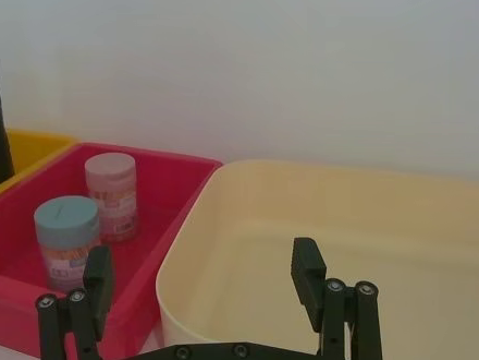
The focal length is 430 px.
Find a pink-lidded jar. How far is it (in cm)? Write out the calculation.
Location: (110, 171)
Endpoints: (110, 153), (112, 241)
Size in pixels = √((112 - 110)² + (241 - 153)²) = 88 px
True size ≈ 8.7 cm
Distance = focal length · true size / size in pixels = 430 · 8.7 / 88 = 42.5 cm
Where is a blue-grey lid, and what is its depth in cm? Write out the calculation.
Location: (66, 220)
Endpoints: (36, 226), (98, 219)
Size in pixels = √((98 - 36)² + (226 - 219)²) = 62 px
True size ≈ 4.7 cm
Distance = focal length · true size / size in pixels = 430 · 4.7 / 62 = 32.6 cm
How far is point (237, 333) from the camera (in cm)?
33.4
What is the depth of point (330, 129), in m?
0.455
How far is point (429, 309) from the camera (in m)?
0.349
